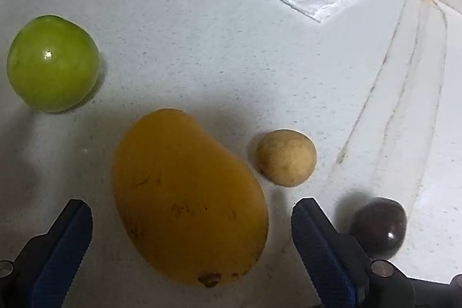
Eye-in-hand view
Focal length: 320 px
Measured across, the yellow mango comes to 0.049 m.
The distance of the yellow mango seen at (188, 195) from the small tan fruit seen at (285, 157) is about 0.052 m.
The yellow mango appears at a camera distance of 0.100 m.
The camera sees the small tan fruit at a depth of 0.131 m.
